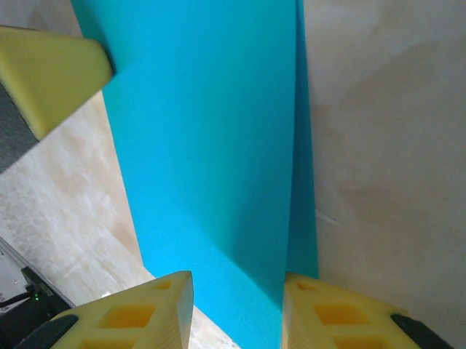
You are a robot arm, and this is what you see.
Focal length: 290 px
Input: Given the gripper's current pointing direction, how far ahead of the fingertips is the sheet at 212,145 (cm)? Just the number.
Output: 2.6
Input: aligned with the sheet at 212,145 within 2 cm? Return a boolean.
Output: false
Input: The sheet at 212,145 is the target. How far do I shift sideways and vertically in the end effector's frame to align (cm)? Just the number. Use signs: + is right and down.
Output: -0.8, -3.9
